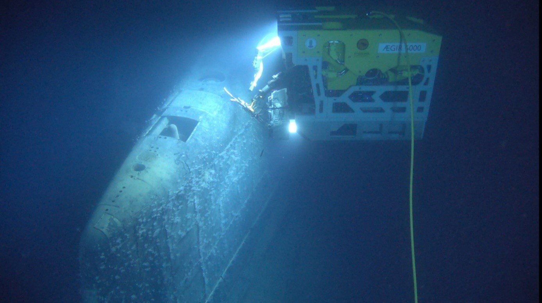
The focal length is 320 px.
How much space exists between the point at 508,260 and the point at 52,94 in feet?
18.9

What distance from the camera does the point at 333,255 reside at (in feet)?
14.5

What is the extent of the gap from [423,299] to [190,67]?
448 centimetres

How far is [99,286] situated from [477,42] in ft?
15.3

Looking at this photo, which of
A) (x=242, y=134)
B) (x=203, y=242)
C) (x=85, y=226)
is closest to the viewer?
(x=85, y=226)

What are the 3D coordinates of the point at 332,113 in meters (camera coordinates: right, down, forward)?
(0.69, -0.43, 3.61)

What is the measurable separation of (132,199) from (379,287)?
3.08 metres

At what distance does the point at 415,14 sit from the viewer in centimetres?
407

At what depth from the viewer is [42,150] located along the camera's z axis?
3.99 metres

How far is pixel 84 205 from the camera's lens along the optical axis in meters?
3.55

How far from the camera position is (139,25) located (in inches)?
180

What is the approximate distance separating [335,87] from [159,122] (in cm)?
198

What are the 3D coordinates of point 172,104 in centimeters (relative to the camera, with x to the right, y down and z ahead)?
(-120, -57, 393)

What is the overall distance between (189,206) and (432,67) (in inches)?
111

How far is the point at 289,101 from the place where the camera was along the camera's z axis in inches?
151

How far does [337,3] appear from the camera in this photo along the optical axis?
14.1ft

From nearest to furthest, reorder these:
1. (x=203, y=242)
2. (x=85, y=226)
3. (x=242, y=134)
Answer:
(x=85, y=226)
(x=203, y=242)
(x=242, y=134)

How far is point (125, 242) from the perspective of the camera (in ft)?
8.96

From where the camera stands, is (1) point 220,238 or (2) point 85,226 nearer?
(2) point 85,226

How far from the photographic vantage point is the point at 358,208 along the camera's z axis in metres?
4.69

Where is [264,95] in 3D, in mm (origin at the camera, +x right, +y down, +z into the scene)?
(-75, -672, 3891)

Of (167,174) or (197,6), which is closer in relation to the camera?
(167,174)

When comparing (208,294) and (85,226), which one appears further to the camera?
(208,294)
